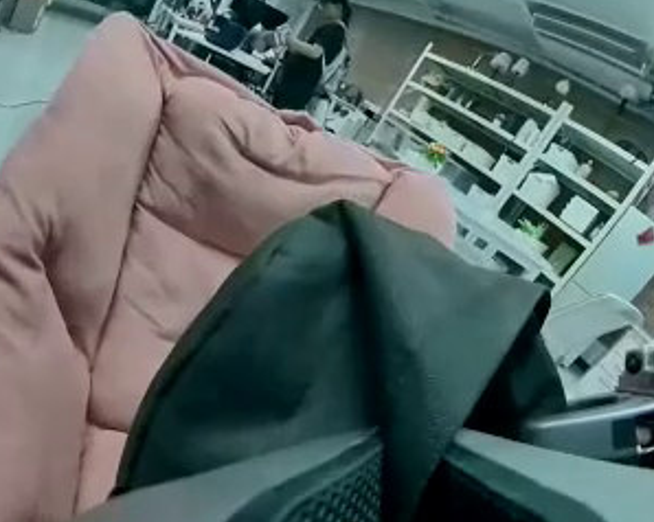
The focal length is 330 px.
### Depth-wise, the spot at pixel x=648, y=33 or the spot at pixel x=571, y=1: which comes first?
The spot at pixel x=648, y=33 sits closer.

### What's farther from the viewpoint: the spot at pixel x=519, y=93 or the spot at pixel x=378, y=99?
Looks like the spot at pixel x=378, y=99.

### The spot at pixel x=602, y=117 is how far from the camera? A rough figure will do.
Roughly 2.6 meters from the viewpoint.

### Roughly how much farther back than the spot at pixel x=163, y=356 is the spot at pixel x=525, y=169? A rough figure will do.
Approximately 2.4 meters.

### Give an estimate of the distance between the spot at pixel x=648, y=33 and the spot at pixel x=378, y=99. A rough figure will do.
Somewhere around 3.4 meters.

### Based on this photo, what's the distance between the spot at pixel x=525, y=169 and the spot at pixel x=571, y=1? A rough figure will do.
I get 1.8 meters.

